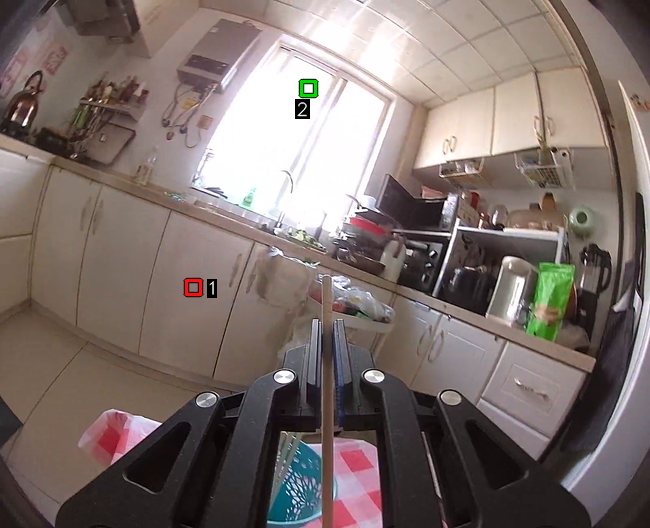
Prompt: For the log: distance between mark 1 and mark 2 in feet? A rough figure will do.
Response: roughly 5 feet

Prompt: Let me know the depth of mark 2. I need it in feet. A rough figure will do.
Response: Maybe 5 feet.

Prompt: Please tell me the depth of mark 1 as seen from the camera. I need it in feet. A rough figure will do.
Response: Estimated at 3 feet.

